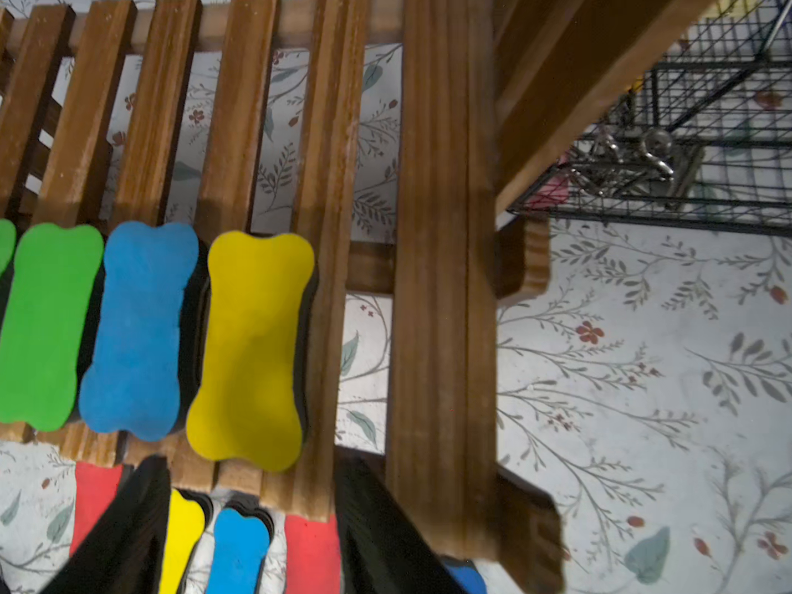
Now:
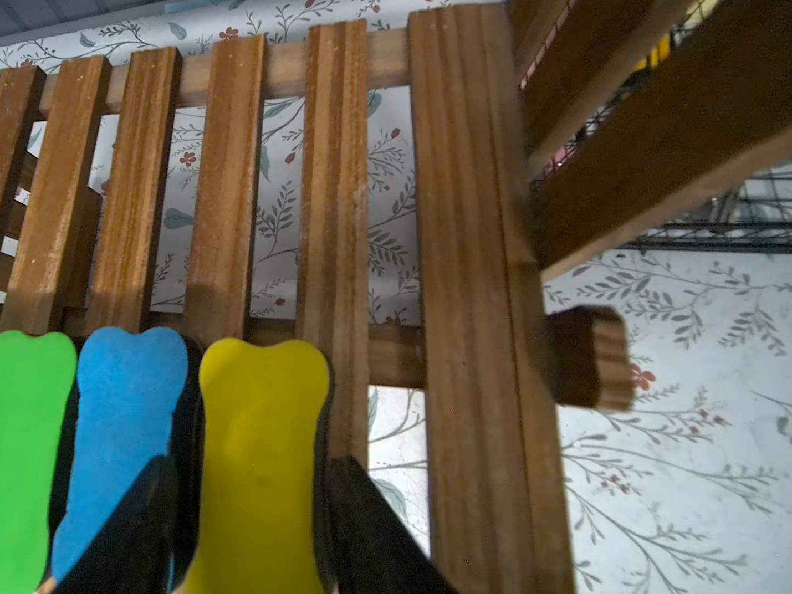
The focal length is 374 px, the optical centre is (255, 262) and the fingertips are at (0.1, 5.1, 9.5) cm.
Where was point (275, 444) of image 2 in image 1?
[266, 312]
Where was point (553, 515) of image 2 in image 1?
[485, 383]
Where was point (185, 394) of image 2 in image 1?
[195, 274]
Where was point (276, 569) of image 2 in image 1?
[263, 399]
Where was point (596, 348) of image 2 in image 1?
[526, 242]
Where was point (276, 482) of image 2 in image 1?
[266, 340]
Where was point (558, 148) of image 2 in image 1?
[518, 95]
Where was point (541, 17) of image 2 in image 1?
out of view
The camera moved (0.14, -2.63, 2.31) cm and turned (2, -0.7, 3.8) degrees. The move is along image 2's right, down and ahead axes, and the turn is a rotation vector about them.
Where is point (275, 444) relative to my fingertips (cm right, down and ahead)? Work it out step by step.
Same point in image 1: (266, 312)
Lens distortion: small
Corrected for the turn = (266, 312) rotated by (-2, 0.7, -3.8) degrees = (274, 324)
Parallax in y = 324 - 444 = -120 px
Pixels from centre = 324 - 262 = 62 px
Depth = (focal length × move down - pixels from centre × move ahead) / parallax = (374 × (-2.63) - 62 × 2.31) / (-120) = (-983.62 - 143.22) / (-120) = -1126.84 / (-120) = 9.4 cm
Right of the camera ≈ 0.5 cm
Down from the camera ≈ 4.3 cm
Offset = (right, down, depth) - fingertips = (0.5, 4.3, 9.4) - (0.1, 5.1, 9.5) = (0.4, -0.8, -0.1) cm
Between the fingers? yes
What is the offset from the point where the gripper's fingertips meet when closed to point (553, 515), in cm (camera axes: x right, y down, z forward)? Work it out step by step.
Same point in image 1: (485, 383)
Lens distortion: small
Corrected for the turn = (485, 383) rotated by (-2, 0.7, -3.8) degrees = (502, 383)
Parallax in y = 383 - 515 = -132 px
Pixels from centre = 383 - 262 = 121 px
Depth = (focal length × move down - pixels from centre × move ahead) / parallax = (374 × (-2.63) - 121 × 2.31) / (-132) = (-983.62 - 279.51) / (-132) = -1263.13 / (-132) = 9.6 cm
Right of the camera ≈ 7.7 cm
Down from the camera ≈ 6.0 cm
Offset = (right, down, depth) - fingertips = (7.7, 6.0, 9.6) - (0.1, 5.1, 9.5) = (7.6, 0.9, 0.1) cm
Between the fingers? no
